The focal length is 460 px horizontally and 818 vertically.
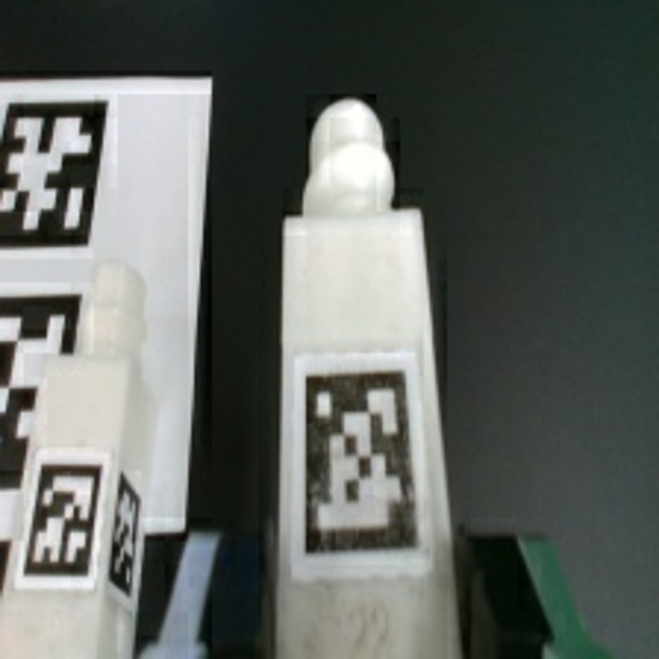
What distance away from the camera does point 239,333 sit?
7.73 inches

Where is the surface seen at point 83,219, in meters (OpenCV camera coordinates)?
(-0.111, -0.026, 0.207)

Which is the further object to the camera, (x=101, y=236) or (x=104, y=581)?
(x=101, y=236)

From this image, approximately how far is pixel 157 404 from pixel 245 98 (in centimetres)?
9.7

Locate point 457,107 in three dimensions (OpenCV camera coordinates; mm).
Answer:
(62, -62, 236)

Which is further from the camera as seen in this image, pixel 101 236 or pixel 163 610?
pixel 101 236

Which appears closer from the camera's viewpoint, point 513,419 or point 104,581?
point 104,581

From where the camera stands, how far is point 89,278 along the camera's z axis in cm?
19.9

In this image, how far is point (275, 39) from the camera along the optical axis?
24.3cm

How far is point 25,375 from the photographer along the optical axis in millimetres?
186

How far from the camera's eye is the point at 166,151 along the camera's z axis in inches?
8.63

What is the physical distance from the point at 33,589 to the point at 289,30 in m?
0.182

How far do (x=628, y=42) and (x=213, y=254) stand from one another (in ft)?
0.752

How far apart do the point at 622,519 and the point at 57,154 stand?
0.845ft

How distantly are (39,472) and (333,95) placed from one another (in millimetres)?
157

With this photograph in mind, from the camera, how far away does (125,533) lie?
0.155 meters

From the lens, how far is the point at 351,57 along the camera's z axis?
0.242 metres

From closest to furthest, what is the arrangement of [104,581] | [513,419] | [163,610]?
1. [104,581]
2. [163,610]
3. [513,419]

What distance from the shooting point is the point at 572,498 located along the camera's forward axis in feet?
0.599

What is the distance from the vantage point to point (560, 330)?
203 millimetres

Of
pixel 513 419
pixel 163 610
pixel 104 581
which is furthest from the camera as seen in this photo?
pixel 513 419

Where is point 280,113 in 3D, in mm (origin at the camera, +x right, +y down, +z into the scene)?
(-26, -59, 230)
